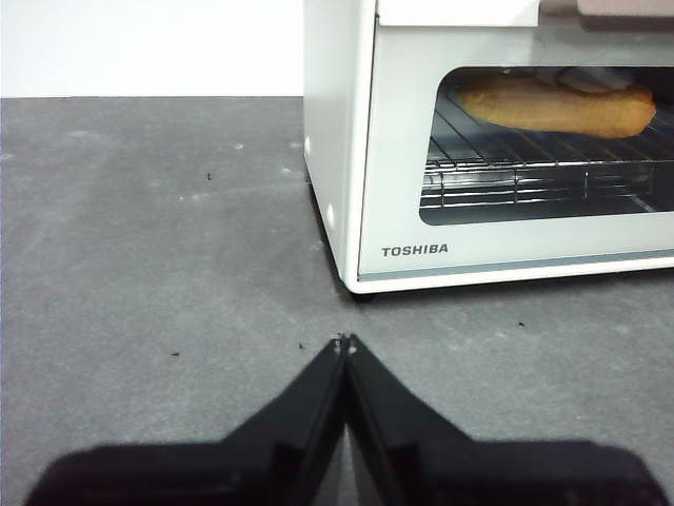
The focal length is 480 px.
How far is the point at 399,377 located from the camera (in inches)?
10.41

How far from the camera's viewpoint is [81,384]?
0.823 ft

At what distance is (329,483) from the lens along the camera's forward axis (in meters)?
0.099

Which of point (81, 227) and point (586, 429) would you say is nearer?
point (586, 429)

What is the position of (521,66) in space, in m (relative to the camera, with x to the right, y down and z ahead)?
(0.084, -0.089, 0.229)

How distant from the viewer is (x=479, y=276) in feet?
0.965

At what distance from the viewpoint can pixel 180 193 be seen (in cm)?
42.7

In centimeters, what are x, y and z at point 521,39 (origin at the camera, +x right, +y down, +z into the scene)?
(8.0, -9.7, 21.9)

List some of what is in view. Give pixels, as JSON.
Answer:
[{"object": "wire rack", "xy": [527, 174]}]

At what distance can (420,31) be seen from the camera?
21.0 centimetres

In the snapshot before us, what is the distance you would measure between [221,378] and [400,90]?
0.175 metres

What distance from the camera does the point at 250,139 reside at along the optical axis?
53.5 cm

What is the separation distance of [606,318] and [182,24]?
22.84 inches

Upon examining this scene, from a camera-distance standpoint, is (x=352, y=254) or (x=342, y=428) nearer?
(x=342, y=428)

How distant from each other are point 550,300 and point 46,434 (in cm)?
30.2

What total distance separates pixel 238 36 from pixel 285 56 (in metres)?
0.065

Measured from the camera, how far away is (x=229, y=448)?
5.6 cm

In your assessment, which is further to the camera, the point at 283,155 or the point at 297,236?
the point at 283,155
